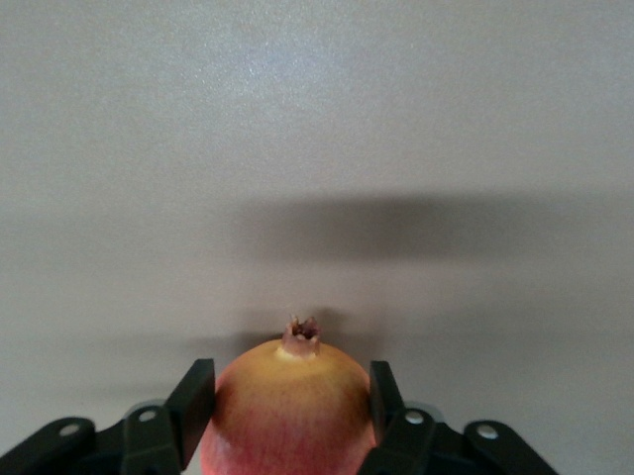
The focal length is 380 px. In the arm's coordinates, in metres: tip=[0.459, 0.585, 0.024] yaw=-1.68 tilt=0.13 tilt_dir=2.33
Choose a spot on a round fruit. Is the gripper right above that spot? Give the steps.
Round fruit: at (290, 410)
Where the gripper would land: (294, 378)
Error right in the picture ≈ 0.003 m
Error up in the picture ≈ 0.003 m
Picture right, in the arm's axes = (cos(yaw), sin(yaw)) = (cos(-1.68), sin(-1.68)) = (-0.109, -0.994)
Picture up, in the arm's axes = (-sin(yaw), cos(yaw)) = (0.994, -0.109)
Move = error right × picture right + error up × picture up = 0.003 × (-0.109, -0.994) + 0.003 × (0.994, -0.109) = (0.003, -0.003) m
Target = tip + move = (0.459, 0.585) + (0.003, -0.003) = (0.462, 0.582) m
Distance to move = √(0.003² + (-0.003)²) = 0.004 m
Lined up (within 0.02 m)? 0.004 < 0.02, so yes
